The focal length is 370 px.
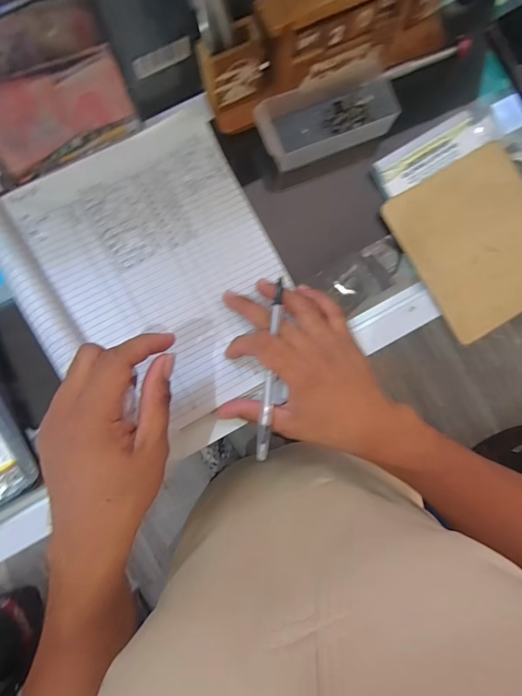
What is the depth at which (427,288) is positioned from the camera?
1.166ft

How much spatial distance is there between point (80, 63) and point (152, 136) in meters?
0.08

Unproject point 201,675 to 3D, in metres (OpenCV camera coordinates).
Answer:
(-0.030, 0.166, 0.179)

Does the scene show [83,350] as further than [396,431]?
No

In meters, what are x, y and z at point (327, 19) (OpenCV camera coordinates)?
(0.052, -0.256, 0.306)

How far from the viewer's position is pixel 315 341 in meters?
0.31

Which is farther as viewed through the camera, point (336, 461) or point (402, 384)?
point (402, 384)

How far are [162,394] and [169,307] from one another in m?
0.11

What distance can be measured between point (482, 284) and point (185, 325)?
280mm

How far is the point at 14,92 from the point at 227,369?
0.800 feet

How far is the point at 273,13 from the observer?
29.7 cm

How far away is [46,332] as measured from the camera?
315 millimetres

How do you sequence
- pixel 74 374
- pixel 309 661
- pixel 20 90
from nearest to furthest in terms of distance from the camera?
pixel 309 661 < pixel 74 374 < pixel 20 90

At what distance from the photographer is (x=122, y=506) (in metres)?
0.23

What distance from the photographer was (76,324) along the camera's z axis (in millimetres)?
328

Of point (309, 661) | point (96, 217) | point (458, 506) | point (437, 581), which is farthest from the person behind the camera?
point (96, 217)

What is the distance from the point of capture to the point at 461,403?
139.4cm

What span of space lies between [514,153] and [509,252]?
11.82 inches

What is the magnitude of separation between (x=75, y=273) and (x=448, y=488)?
0.37 m

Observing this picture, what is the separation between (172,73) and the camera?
1.119ft

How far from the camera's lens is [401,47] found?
35.5cm

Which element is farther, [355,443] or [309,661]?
[355,443]

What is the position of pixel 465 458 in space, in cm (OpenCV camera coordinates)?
(17.6, 9.5, 31.1)
